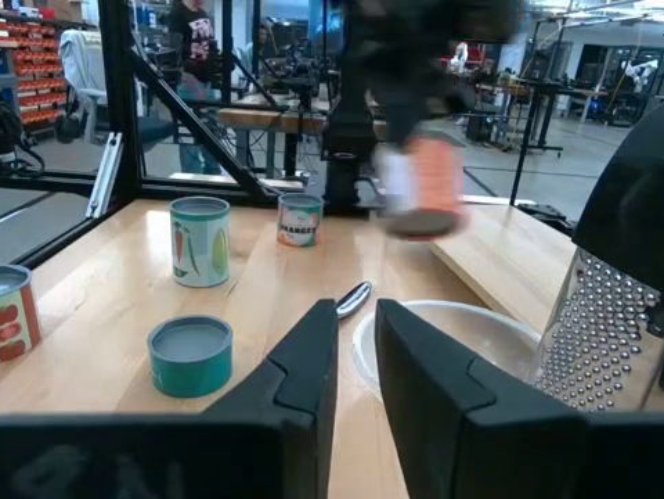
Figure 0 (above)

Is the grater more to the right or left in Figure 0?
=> Right
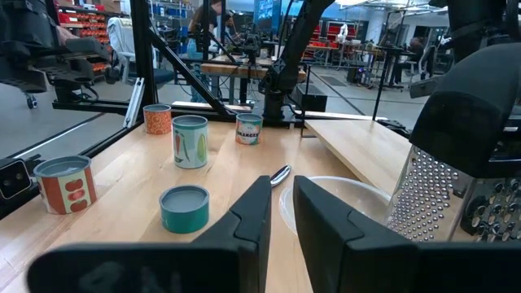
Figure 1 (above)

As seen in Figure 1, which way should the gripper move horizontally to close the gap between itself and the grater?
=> Right
